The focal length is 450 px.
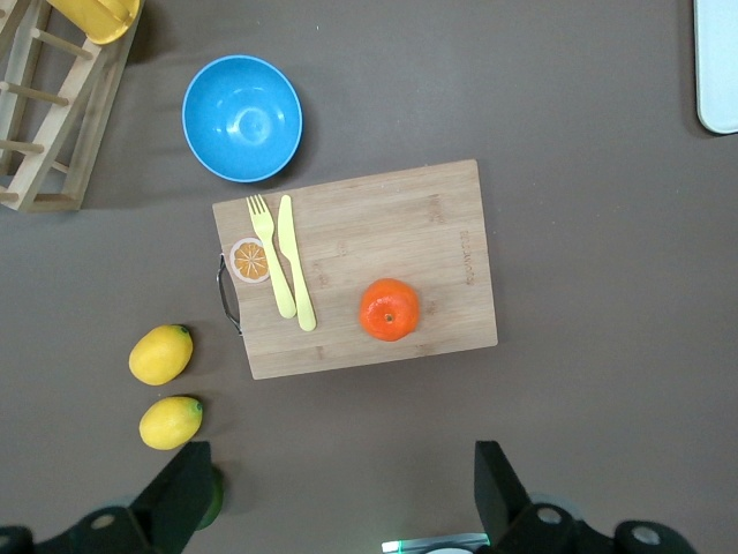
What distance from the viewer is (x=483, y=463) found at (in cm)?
13.6

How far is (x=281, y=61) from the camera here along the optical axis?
52.4cm

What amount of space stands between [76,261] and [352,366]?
15.27 inches

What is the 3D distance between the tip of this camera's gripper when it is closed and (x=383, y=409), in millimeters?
461

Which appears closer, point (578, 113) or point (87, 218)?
point (578, 113)

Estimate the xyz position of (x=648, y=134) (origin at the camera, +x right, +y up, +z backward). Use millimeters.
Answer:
(328, 175, -527)

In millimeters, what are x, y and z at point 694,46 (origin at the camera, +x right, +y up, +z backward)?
(368, 269, -507)

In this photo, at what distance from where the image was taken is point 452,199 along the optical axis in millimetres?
538

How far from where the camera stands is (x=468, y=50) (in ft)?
1.689

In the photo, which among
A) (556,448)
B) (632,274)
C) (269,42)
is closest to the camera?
(269,42)

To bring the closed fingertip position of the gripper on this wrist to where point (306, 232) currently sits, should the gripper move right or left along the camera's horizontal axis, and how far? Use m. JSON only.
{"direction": "left", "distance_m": 0.072}

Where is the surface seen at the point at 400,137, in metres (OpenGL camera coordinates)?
(0.034, 0.173, -0.537)

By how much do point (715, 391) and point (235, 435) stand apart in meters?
0.655

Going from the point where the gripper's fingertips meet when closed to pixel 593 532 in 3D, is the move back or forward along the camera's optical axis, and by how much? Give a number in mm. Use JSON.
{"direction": "back", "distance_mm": 57}

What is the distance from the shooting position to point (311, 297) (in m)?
0.569

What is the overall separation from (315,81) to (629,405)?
0.583 metres

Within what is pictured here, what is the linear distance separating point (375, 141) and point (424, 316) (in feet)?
0.738

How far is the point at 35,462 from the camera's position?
25.46 inches

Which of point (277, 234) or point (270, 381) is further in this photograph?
point (270, 381)

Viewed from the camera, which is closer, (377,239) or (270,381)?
(377,239)

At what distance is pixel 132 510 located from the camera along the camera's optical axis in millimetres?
112

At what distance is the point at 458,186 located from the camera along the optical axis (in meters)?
0.534

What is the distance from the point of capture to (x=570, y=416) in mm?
604

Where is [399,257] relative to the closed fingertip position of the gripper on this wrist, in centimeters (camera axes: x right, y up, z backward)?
(4.3, 9.2, -39.1)

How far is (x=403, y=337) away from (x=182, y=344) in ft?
0.921

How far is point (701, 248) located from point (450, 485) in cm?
45.3

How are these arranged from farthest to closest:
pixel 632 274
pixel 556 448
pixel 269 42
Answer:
pixel 556 448 > pixel 632 274 > pixel 269 42
